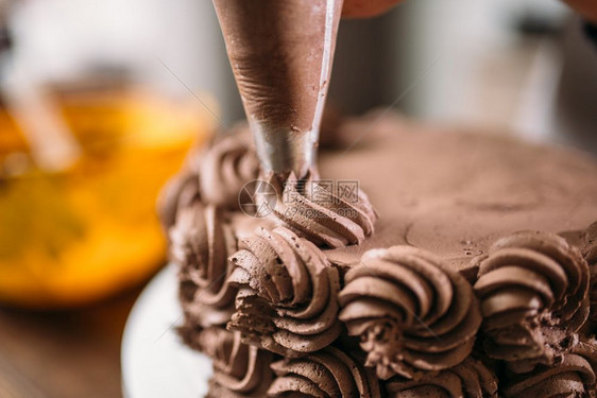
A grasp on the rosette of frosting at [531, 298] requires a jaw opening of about 33 mm.
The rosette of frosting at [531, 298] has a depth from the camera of 241 mm.
